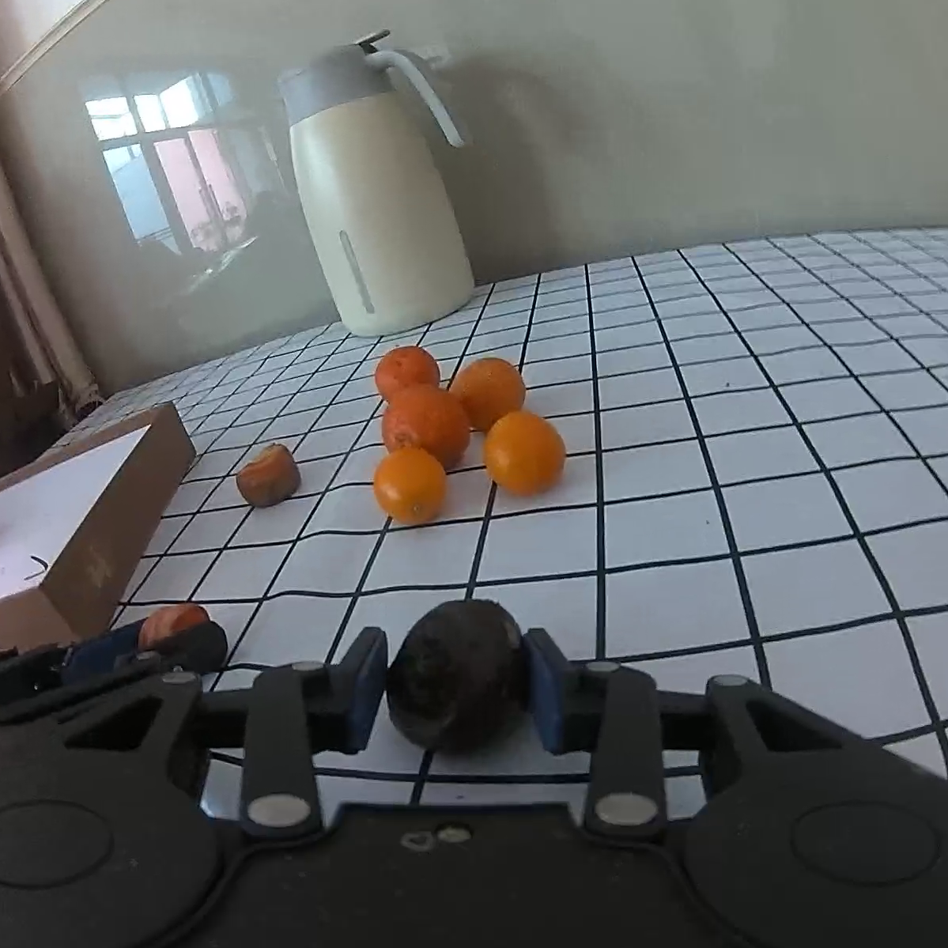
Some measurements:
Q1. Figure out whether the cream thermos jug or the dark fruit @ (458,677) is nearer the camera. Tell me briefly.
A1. The dark fruit is the nearer one.

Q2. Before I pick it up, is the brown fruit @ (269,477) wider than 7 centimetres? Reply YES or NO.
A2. NO

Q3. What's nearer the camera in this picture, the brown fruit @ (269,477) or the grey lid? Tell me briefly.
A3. The brown fruit, it seems.

